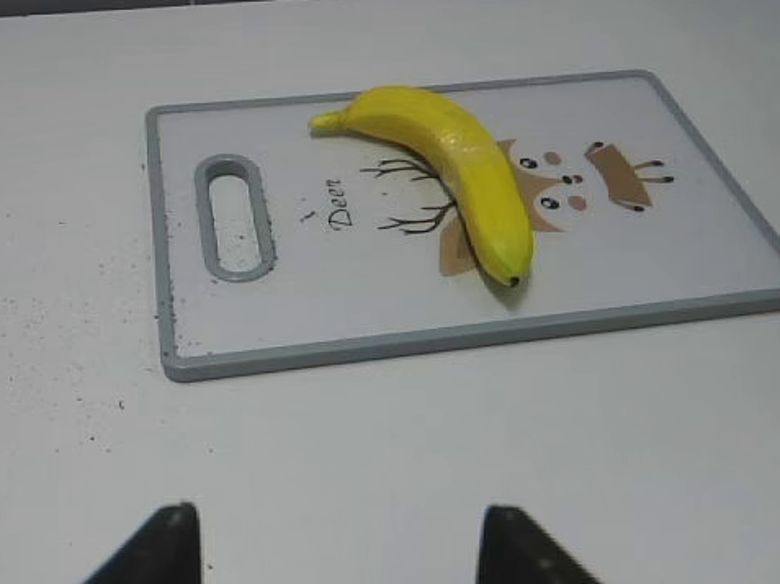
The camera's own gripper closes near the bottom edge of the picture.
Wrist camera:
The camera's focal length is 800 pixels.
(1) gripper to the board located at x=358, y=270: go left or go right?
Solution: right
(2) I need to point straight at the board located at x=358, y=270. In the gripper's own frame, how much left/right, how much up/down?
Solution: 0.016 meters to the right, then 0.043 meters down
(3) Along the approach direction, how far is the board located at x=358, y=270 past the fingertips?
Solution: 0.342 meters
